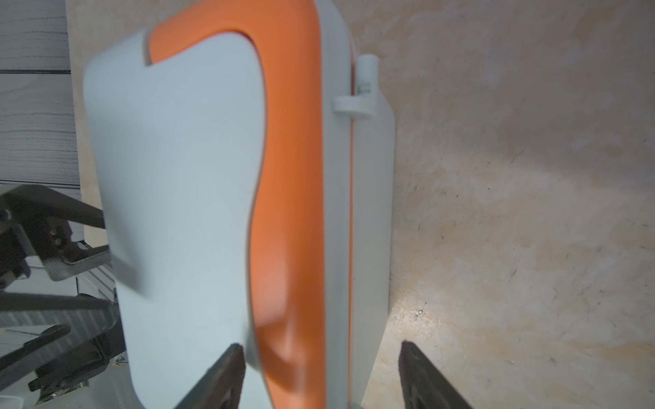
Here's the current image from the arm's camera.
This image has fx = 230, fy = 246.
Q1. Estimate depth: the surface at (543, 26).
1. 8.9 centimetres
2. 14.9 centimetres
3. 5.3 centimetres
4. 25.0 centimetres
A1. 2. 14.9 centimetres

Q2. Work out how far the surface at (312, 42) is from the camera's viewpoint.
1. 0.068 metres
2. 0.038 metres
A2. 1. 0.068 metres

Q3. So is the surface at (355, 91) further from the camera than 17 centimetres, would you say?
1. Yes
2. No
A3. 2. No

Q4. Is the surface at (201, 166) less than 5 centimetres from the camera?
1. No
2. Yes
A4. 1. No

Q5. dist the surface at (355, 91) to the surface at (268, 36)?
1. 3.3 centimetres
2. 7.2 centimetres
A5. 1. 3.3 centimetres

